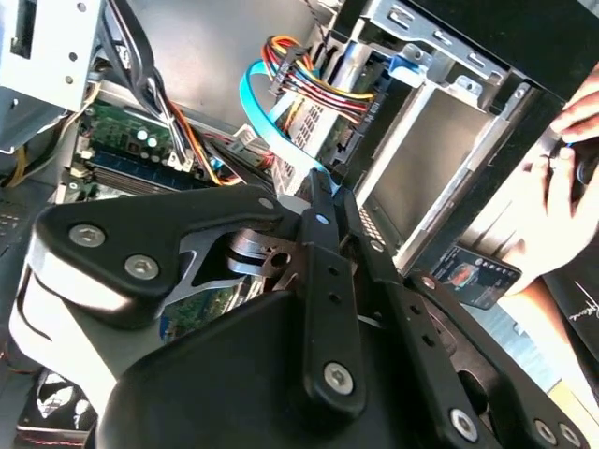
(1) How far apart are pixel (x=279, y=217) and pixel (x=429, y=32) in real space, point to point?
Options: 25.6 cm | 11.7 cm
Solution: 11.7 cm
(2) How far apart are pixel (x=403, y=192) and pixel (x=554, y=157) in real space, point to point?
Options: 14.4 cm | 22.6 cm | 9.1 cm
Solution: 22.6 cm
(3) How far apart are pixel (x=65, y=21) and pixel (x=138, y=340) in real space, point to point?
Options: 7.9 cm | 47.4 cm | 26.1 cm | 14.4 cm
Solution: 14.4 cm
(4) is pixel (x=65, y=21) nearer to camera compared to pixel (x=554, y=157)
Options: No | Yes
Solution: Yes
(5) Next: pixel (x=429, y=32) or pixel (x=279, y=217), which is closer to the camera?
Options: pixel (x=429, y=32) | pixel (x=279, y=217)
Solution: pixel (x=279, y=217)
